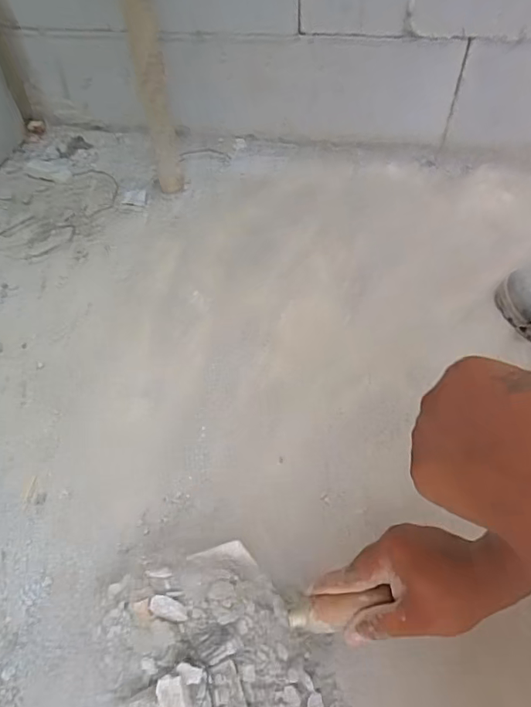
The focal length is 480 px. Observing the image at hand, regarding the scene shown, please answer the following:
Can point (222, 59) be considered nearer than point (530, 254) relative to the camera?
No

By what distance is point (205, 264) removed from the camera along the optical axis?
79.5cm

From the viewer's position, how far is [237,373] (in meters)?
0.664

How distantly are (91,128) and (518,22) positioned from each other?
0.906 m

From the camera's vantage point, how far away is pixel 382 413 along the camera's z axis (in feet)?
1.989

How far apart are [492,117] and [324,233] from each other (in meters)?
0.427

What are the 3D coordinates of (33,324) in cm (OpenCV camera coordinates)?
(-34.9, -4.5, 72.7)

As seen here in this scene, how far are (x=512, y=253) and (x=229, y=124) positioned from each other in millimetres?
639

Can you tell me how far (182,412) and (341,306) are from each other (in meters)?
0.296

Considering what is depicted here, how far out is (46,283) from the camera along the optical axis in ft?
2.584

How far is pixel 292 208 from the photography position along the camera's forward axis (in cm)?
89.9

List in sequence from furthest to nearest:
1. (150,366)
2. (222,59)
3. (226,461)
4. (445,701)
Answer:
1. (222,59)
2. (150,366)
3. (226,461)
4. (445,701)

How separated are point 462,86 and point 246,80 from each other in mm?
417

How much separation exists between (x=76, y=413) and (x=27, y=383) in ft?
0.306

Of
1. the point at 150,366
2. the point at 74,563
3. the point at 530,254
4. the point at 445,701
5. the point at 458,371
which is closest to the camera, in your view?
the point at 458,371

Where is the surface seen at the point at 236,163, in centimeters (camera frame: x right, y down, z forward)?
(-6.1, -40.9, 101.0)

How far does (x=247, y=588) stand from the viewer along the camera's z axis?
0.412 meters

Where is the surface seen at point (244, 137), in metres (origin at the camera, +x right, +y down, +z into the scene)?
(-0.046, -0.477, 1.038)

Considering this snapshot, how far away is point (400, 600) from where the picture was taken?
1.176ft

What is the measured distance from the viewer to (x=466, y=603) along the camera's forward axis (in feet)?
1.115

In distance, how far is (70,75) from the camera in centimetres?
101.7

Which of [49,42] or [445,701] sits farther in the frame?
[49,42]

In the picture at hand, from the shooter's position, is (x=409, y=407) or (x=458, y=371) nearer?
(x=458, y=371)
